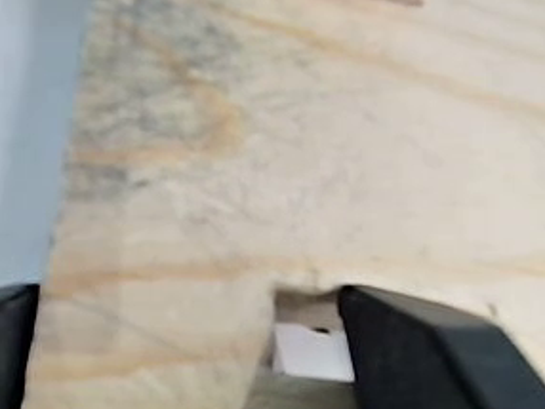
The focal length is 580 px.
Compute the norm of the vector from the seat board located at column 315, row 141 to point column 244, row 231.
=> I get 1.1 inches.
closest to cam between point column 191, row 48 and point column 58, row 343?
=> Point column 58, row 343.
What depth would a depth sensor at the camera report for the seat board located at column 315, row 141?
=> About 4.8 inches from the camera.
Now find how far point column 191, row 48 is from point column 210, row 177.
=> It comes to 1.4 inches.
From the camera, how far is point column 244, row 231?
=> Close to 4.1 inches.
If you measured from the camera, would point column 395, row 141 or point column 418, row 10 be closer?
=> That's point column 395, row 141.
